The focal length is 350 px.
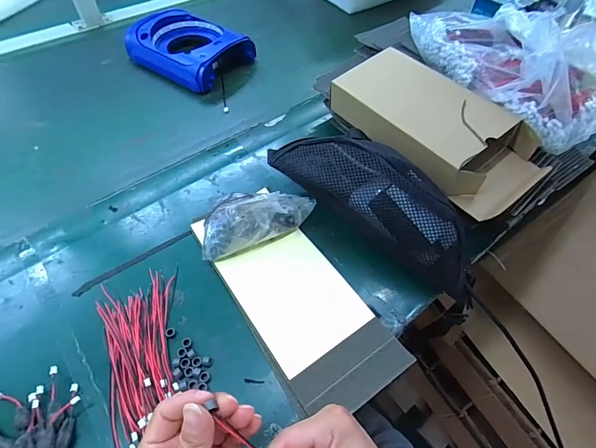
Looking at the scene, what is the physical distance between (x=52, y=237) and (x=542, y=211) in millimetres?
821

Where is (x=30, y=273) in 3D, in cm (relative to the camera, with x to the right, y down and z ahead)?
(-32.9, 6.1, 43.4)

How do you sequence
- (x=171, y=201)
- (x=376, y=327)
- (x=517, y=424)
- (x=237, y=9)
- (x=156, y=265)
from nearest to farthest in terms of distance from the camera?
(x=376, y=327), (x=156, y=265), (x=171, y=201), (x=517, y=424), (x=237, y=9)

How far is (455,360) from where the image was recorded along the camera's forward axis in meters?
0.797

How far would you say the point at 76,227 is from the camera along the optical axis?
475 millimetres

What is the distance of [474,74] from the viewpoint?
1.539ft

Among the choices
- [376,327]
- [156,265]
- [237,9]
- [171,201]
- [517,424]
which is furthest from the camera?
[237,9]

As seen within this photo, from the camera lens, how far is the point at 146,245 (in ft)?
1.510

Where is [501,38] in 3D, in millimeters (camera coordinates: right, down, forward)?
(282, -257, 488)

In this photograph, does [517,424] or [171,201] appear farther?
[517,424]

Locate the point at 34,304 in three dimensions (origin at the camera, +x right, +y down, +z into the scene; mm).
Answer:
(-307, 94, 412)

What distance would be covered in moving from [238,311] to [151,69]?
21.46 inches

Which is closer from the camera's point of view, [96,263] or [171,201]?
[96,263]

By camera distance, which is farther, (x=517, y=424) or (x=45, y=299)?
(x=517, y=424)

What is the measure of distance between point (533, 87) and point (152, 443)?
0.539 metres

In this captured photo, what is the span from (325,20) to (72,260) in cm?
85.3

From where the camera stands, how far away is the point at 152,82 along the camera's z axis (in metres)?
0.695

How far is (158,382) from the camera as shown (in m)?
0.357

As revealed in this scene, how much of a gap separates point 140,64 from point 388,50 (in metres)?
0.488

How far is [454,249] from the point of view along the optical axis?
0.397 meters

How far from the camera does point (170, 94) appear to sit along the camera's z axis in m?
0.669

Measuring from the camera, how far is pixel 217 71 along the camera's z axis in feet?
2.260

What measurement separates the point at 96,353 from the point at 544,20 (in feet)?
2.066
